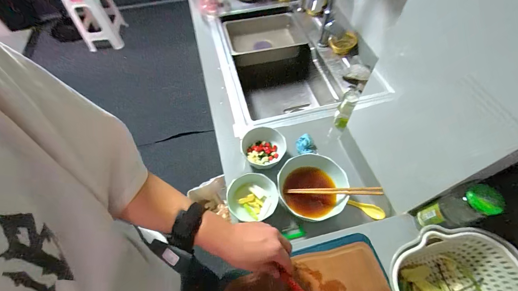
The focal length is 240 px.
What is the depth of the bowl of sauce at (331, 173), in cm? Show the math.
Edges: (277, 186), (349, 186)
Real size ~ 19.3 cm
Size in pixels = 349 - 277 = 72 px
Distance = focal length * real size / size in pixels = 240 * 19.3 / 72 = 64.3 cm
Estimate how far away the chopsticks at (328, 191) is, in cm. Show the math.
Edges: (284, 191), (383, 190)
Real size ~ 24.5 cm
Size in pixels = sqrt((383 - 284)**2 + (191 - 190)**2) = 99 px
Distance = focal length * real size / size in pixels = 240 * 24.5 / 99 = 59.4 cm
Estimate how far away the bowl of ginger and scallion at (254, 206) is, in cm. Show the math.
Edges: (226, 197), (279, 198)
Real size ~ 13.9 cm
Size in pixels = sqrt((279 - 226)**2 + (198 - 197)**2) = 53 px
Distance = focal length * real size / size in pixels = 240 * 13.9 / 53 = 62.9 cm
